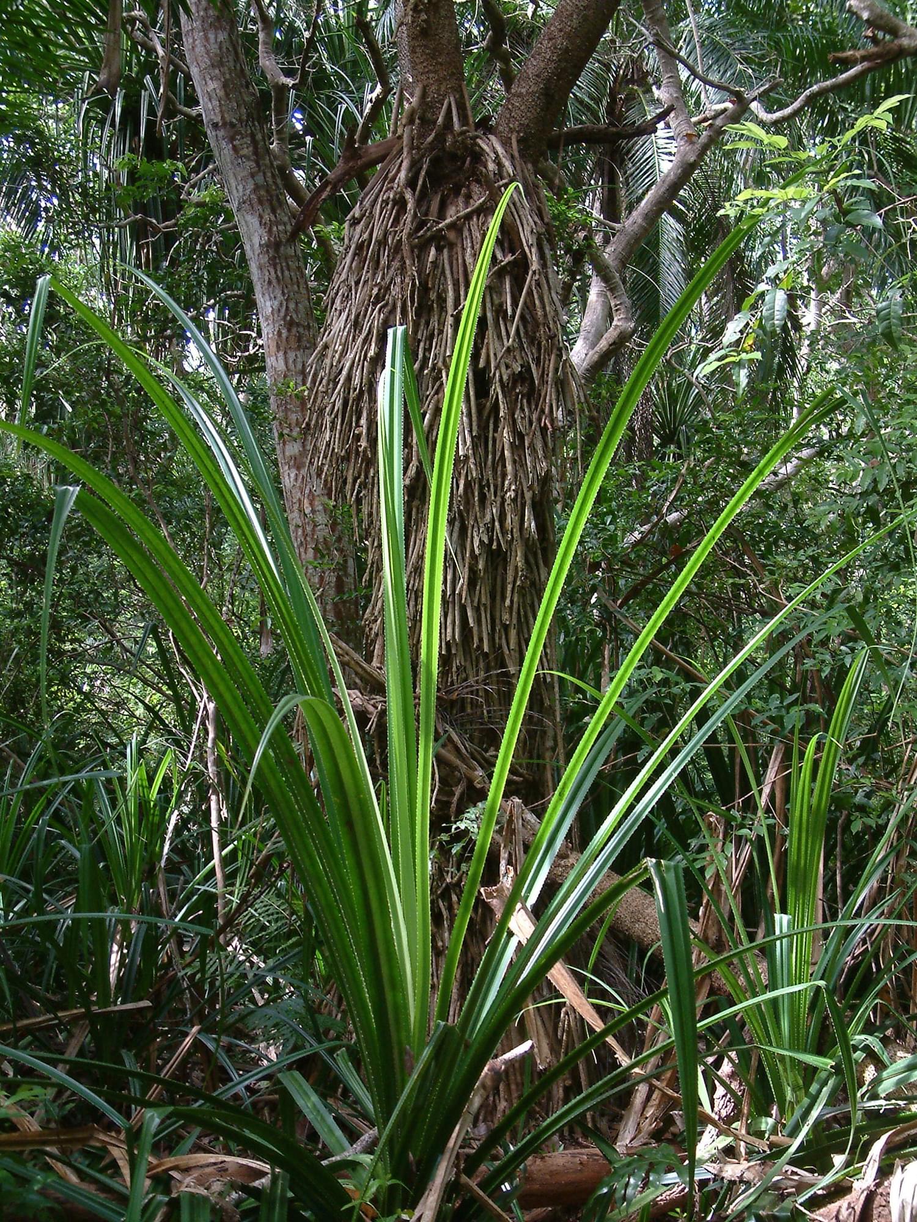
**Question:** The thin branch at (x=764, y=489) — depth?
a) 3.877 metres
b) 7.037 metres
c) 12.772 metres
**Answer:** a) 3.877 metres

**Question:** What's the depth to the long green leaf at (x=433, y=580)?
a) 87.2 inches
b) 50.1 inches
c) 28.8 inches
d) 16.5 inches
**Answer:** a) 87.2 inches

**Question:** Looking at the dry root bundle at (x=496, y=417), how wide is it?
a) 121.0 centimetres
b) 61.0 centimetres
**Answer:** b) 61.0 centimetres

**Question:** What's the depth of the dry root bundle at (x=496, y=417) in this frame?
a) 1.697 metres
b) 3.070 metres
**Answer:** b) 3.070 metres

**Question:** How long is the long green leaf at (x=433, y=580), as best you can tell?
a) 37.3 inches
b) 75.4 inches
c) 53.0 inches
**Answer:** c) 53.0 inches

